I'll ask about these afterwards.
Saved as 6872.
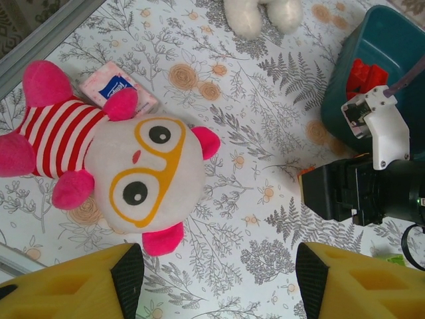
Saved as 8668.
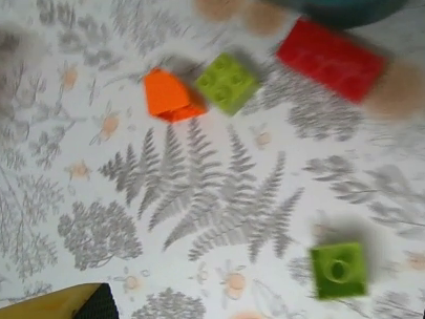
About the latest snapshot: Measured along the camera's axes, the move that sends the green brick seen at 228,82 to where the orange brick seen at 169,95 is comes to 0.039 metres to the left, 0.009 metres down and 0.004 metres back.
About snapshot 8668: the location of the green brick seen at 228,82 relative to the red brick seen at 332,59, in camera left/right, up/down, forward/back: 0.068 metres to the left, 0.012 metres down and 0.016 metres forward
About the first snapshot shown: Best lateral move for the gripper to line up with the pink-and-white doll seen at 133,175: left.
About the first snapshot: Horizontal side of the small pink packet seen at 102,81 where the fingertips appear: right
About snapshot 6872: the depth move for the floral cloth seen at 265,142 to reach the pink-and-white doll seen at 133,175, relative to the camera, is closer
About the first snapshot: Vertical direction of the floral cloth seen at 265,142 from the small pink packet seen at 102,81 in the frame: down
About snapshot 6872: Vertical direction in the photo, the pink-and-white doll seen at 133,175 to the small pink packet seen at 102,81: up.
